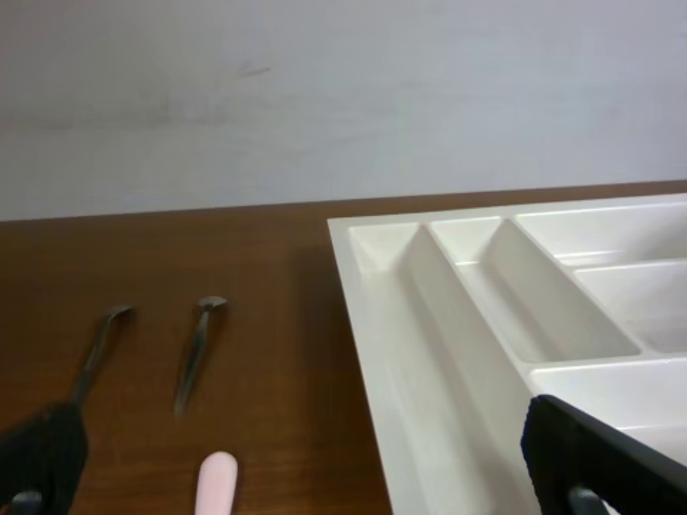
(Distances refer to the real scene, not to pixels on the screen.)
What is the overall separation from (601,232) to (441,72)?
256mm

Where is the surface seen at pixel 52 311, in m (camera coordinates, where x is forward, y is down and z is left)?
(0.422, 0.051, 0.279)

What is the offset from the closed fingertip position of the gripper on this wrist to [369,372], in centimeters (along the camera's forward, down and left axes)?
(19.0, 3.6, -2.4)

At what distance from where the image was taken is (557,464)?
0.087 meters

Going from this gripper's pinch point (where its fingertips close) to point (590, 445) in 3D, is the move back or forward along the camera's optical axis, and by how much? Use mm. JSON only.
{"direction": "back", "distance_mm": 17}

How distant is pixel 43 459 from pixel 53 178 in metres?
0.604

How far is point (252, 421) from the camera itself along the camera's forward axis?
0.314m

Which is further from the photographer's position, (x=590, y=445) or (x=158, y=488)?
(x=158, y=488)

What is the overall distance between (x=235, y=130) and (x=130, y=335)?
0.293 m

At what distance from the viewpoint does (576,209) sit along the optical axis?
18.54 inches

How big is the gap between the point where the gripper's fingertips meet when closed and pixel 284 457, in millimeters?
219

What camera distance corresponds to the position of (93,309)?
0.424 m

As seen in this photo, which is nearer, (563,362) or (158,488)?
(158,488)

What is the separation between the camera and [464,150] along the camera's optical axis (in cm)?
61.7

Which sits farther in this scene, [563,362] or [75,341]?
[75,341]

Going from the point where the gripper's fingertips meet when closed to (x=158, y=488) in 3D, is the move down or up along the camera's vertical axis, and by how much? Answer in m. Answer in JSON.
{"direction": "down", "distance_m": 0.104}

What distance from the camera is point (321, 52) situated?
539mm

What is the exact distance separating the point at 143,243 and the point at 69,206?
148 millimetres

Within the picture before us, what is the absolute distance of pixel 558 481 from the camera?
0.087 m

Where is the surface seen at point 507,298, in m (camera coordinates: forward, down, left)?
(0.444, 0.038, -0.151)

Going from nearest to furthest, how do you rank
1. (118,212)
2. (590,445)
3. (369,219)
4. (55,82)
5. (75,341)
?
(590,445), (75,341), (369,219), (55,82), (118,212)

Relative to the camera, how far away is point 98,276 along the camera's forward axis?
0.474 meters

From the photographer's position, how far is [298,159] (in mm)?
598

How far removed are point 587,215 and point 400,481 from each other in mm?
358

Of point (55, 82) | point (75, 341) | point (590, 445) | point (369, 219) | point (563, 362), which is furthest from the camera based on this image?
point (55, 82)

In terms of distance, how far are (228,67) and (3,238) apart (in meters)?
0.355

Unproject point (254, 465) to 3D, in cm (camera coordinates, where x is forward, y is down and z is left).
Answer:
(28.4, 12.9, 5.6)
